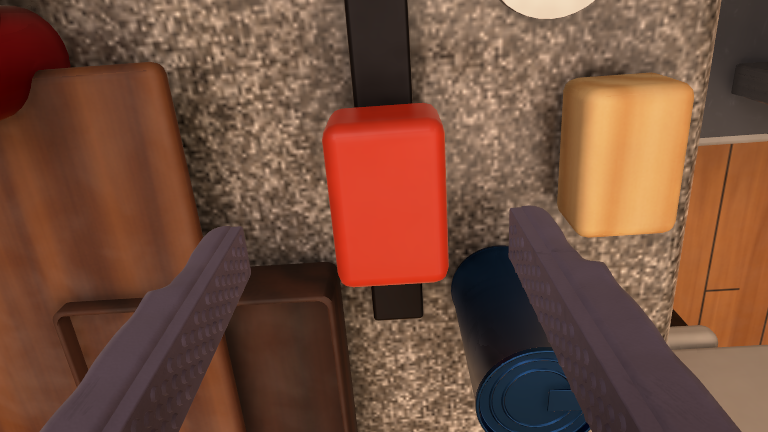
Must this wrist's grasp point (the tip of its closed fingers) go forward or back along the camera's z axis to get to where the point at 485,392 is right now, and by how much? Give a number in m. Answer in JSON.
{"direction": "forward", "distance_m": 0.116}

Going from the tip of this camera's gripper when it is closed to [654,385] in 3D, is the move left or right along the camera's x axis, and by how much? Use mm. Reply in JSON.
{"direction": "right", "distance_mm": 46}

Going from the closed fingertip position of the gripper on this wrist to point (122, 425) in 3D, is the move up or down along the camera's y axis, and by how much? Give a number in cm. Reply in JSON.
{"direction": "down", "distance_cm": 2.7}

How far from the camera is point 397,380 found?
426mm

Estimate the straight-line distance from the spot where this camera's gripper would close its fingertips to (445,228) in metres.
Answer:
0.12

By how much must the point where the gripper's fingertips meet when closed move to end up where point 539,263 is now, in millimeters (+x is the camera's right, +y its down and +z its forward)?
(40, 4, -35)

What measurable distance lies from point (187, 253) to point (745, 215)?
1445 mm

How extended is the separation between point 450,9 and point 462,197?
0.12 metres

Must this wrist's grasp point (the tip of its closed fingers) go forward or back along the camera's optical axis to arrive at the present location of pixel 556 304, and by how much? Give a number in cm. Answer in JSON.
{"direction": "back", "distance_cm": 5.0}

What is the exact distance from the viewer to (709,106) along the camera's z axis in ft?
3.38

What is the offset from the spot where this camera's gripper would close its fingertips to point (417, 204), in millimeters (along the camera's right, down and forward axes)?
(19, -13, 101)

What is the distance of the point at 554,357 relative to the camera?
0.28 metres

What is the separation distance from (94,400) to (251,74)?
27.0 centimetres

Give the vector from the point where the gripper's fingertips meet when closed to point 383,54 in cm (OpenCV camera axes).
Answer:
(0.2, -9.9, 13.8)

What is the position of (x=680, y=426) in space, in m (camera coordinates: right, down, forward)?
(0.044, 0.031, 0.080)

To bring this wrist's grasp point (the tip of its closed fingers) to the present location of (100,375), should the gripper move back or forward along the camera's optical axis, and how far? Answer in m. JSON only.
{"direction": "back", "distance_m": 0.066}

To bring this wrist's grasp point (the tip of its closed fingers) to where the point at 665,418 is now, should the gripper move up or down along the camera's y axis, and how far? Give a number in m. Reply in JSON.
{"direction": "down", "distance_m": 0.023}

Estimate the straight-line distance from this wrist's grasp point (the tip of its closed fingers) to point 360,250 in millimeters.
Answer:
112

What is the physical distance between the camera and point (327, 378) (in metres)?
0.42

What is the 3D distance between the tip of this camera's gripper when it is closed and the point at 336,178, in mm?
102
